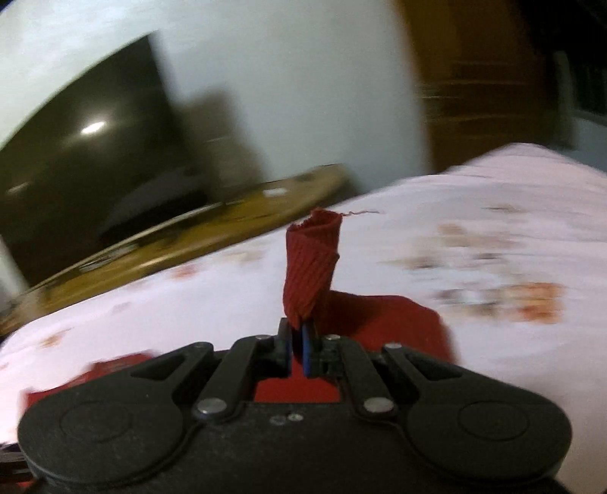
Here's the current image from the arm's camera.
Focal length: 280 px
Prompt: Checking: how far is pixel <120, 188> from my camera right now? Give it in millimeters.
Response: Its depth is about 865mm.

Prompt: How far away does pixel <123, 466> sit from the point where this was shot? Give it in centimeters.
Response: 3.3cm, roughly.

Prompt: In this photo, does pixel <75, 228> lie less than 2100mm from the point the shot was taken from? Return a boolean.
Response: true

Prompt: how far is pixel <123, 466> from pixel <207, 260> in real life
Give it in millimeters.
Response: The distance is about 554mm.

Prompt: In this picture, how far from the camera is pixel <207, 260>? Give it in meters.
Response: I'd say 0.563m.

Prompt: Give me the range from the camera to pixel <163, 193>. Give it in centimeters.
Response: Roughly 91.3cm from the viewpoint.

